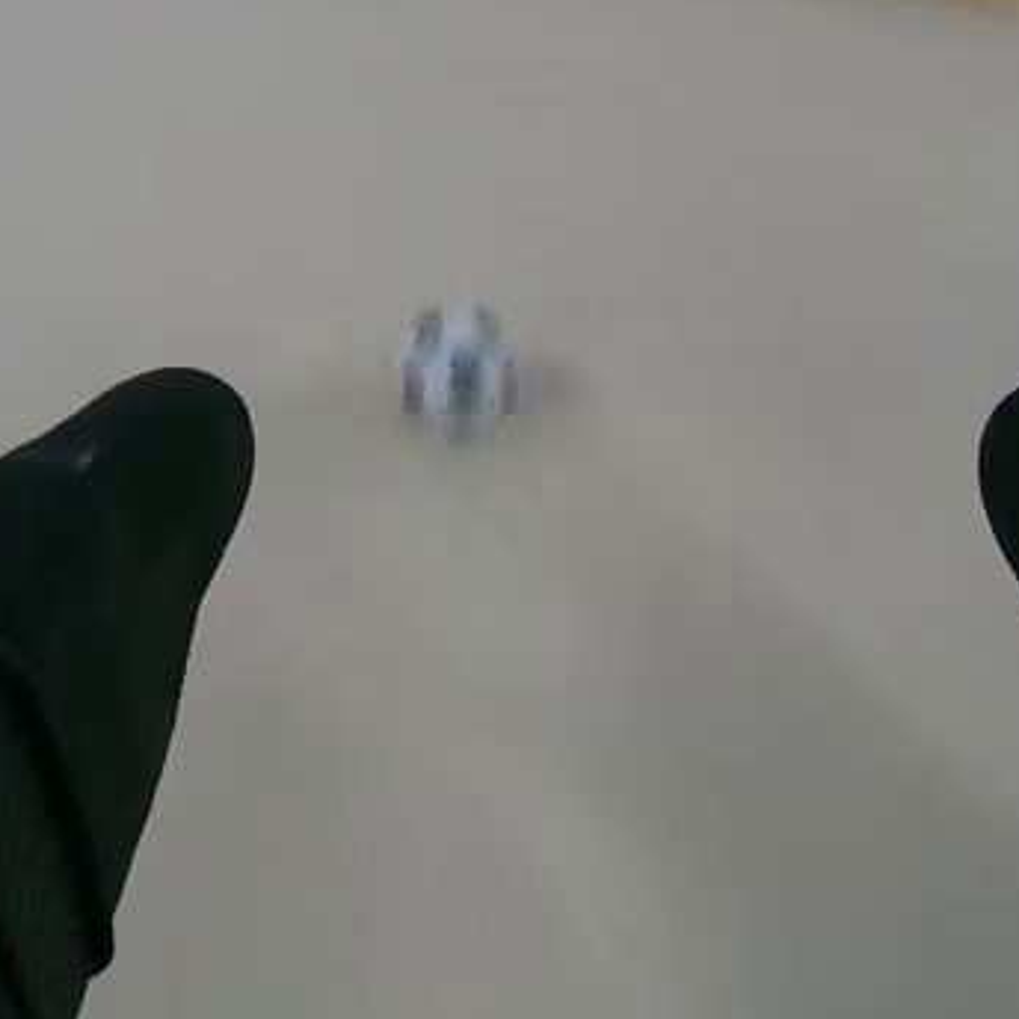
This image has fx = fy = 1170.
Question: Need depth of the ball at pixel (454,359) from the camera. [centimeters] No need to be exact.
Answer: about 23 cm

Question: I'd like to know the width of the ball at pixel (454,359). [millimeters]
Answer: about 23 mm

